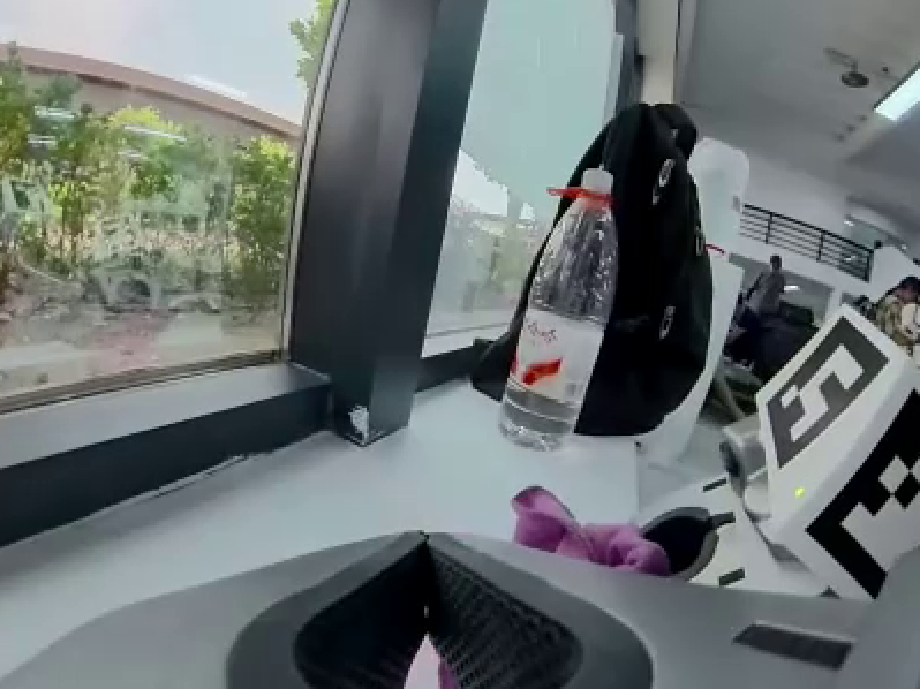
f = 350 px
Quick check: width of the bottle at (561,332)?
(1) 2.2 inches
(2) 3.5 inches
2
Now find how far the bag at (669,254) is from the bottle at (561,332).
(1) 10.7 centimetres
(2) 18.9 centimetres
2
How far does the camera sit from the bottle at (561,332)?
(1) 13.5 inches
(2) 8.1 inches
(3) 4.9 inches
1
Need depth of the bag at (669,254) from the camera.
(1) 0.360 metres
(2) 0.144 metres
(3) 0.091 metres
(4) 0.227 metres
1
